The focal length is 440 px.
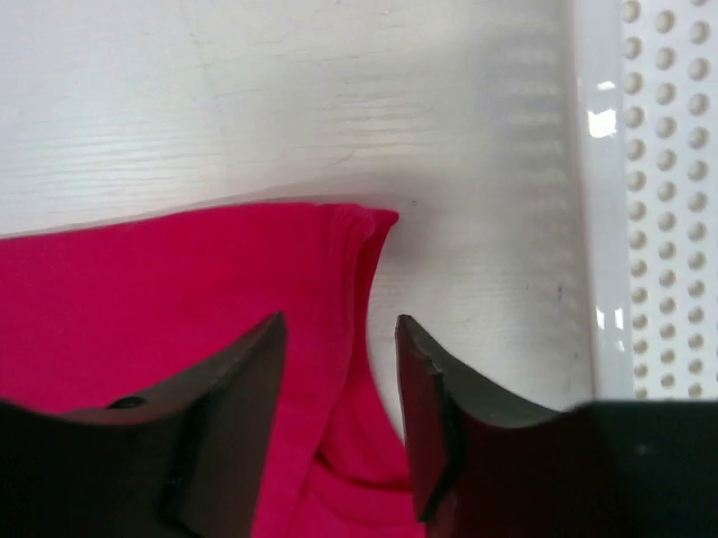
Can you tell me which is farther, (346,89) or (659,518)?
(346,89)

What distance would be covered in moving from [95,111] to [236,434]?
0.181 metres

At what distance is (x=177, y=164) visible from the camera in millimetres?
201

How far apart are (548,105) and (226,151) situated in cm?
13.5

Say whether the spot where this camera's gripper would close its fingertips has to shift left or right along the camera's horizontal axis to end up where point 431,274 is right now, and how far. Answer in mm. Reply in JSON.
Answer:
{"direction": "right", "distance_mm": 38}

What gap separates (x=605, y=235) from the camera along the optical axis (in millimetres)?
177

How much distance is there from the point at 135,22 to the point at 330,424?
8.02 inches

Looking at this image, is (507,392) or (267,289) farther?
(267,289)

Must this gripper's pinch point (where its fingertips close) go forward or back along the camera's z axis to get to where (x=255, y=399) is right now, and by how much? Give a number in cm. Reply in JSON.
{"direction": "back", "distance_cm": 4.1}

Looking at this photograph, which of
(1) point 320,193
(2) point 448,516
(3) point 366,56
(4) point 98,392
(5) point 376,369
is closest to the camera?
(2) point 448,516

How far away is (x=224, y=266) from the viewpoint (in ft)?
0.676

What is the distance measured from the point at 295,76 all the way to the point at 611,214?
0.140m

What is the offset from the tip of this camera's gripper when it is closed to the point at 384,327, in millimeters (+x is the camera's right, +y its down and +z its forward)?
(18, 8, 60)

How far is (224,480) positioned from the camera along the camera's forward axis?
3.31 inches

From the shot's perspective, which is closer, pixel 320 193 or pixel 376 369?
pixel 320 193

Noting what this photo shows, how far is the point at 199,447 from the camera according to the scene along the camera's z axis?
70mm

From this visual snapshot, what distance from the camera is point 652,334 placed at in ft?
0.607

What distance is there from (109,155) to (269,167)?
80mm

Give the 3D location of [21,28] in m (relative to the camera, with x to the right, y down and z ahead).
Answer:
(-0.150, -0.110, 0.194)

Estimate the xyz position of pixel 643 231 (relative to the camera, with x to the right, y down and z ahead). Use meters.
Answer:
(0.113, -0.018, 0.174)

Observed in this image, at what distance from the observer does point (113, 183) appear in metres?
0.210

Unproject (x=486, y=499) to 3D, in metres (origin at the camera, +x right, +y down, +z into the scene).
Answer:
(0.018, 0.031, 0.061)

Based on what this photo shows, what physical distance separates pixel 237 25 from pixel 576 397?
220 mm

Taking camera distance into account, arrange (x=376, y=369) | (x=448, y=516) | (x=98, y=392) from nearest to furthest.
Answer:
(x=448, y=516) → (x=376, y=369) → (x=98, y=392)

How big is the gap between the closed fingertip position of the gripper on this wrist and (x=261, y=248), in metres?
0.070

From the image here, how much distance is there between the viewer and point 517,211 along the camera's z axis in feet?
0.596

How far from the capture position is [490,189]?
7.12 inches
